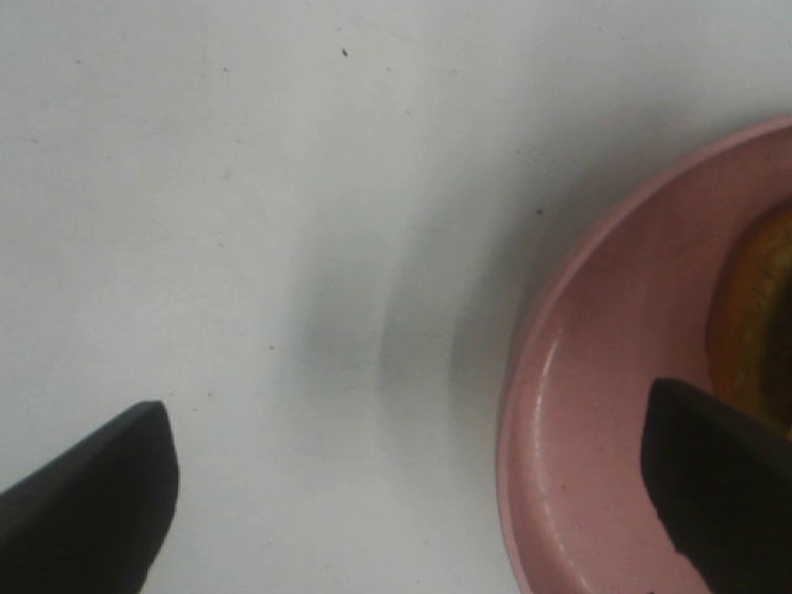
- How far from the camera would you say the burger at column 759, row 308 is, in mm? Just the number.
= 191
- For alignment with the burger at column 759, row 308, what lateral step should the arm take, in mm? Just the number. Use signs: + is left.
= -112
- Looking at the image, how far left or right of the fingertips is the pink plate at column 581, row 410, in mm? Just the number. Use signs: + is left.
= -63
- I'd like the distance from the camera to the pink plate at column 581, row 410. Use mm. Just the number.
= 207
